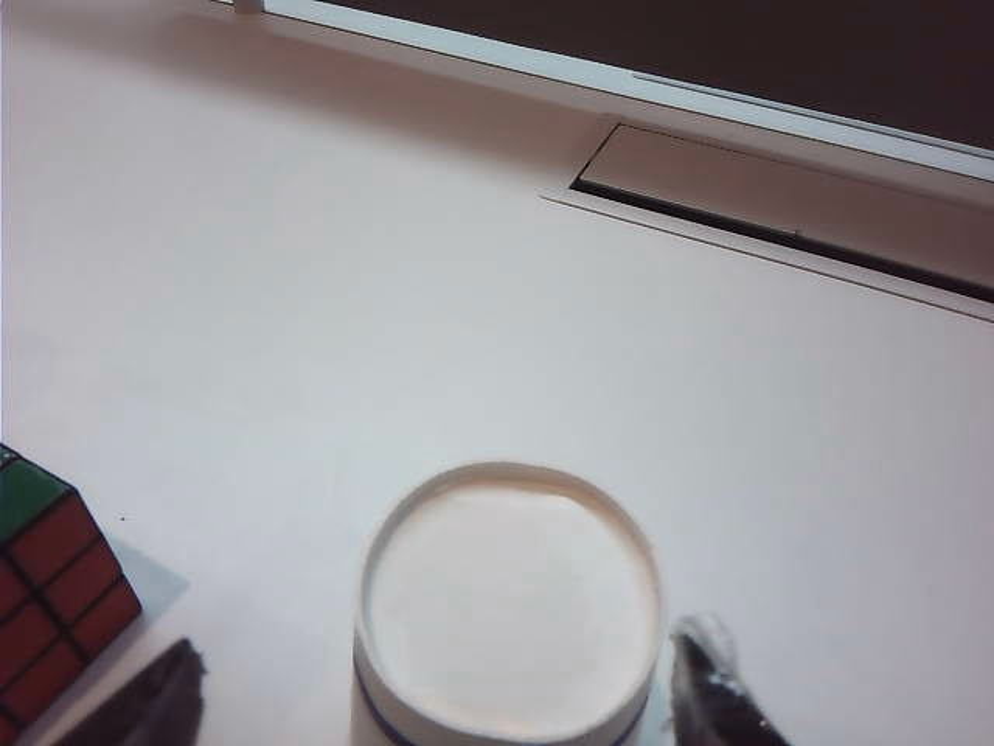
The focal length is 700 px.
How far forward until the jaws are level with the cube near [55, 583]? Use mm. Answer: 52
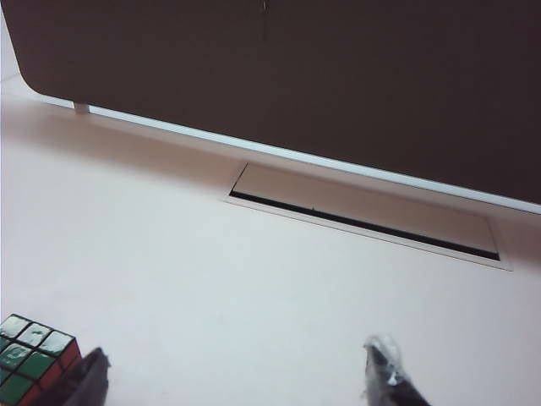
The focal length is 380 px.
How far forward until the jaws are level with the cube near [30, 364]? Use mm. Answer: 102
